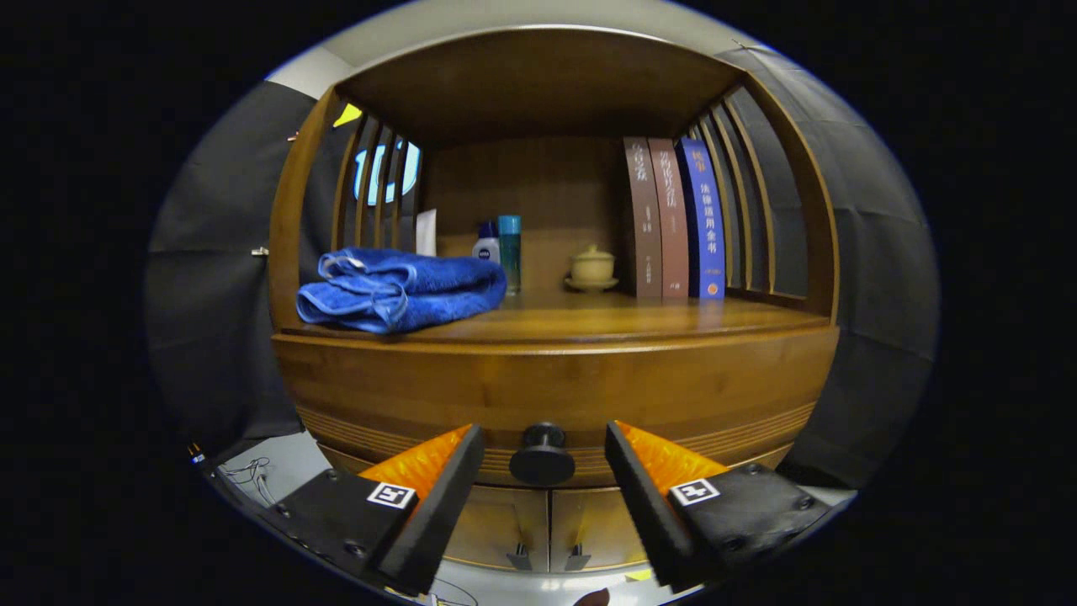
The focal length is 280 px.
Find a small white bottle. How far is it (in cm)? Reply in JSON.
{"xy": [488, 249], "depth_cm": 44.4}
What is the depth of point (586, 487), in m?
0.151
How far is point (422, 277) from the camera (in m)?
0.200
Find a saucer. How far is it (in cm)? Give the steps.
Location: (592, 287)
Opposite edges: (566, 284), (614, 285)
Size in pixels = √((614 - 566)² + (285 - 284)²) = 48 px
Physical size ≈ 7.5 cm
Distance from the camera = focal length · physical size / size in pixels = 280 · 7.5 / 48 = 43.8 cm
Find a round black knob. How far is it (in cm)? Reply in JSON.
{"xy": [548, 457], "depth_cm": 12.4}
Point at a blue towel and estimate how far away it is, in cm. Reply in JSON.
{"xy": [390, 291], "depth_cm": 18.9}
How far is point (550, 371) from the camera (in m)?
0.155
